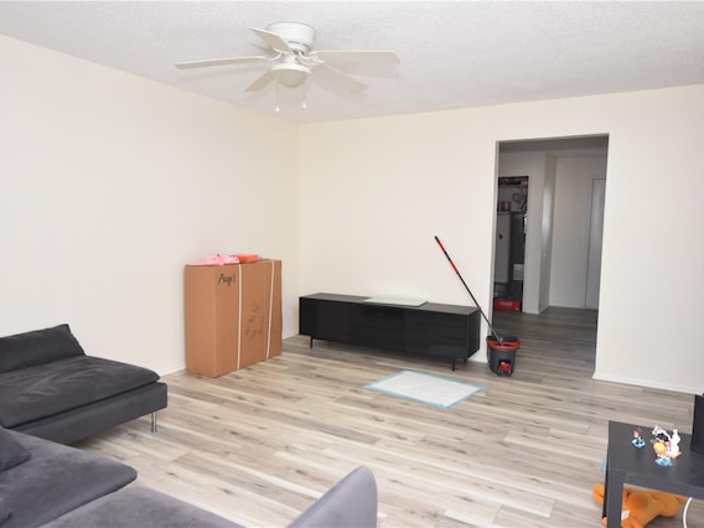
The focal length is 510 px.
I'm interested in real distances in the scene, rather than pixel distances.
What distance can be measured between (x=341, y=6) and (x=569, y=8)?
120 cm

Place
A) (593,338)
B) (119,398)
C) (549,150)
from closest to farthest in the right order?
1. (119,398)
2. (593,338)
3. (549,150)

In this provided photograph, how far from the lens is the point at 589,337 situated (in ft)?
20.4

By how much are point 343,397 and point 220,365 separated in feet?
3.94

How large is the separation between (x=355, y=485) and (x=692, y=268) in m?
3.99

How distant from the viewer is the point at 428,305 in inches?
203

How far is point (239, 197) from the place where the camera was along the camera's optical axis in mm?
5204

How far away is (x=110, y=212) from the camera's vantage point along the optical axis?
399cm

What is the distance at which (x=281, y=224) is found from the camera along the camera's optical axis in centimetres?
587

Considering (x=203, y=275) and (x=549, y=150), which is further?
(x=549, y=150)

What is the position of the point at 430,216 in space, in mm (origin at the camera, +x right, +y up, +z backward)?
(826, 501, -5334)

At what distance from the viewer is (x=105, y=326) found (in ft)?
13.2

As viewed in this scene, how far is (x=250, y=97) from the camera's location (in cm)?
470

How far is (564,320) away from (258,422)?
17.3 ft

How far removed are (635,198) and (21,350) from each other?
15.8 feet

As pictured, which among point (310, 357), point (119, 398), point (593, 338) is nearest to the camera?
point (119, 398)

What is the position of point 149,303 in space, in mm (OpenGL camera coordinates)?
(-1729, -333, -4328)

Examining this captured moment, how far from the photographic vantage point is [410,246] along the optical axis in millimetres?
5478

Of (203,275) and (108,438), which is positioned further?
(203,275)

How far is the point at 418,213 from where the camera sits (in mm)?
5400

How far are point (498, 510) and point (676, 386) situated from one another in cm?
273

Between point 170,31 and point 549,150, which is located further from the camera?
point 549,150

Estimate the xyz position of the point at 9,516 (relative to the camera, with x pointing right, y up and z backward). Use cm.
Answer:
(-116, -86, -172)
